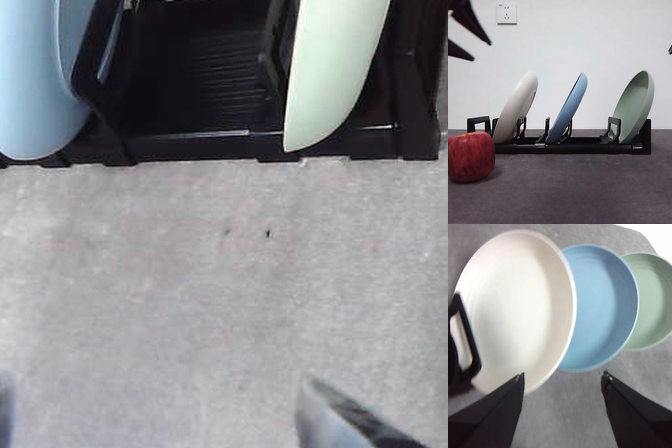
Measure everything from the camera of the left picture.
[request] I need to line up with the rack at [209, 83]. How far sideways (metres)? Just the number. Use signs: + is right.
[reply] 0.033
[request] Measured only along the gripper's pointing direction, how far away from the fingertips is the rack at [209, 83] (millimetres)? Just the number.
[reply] 285
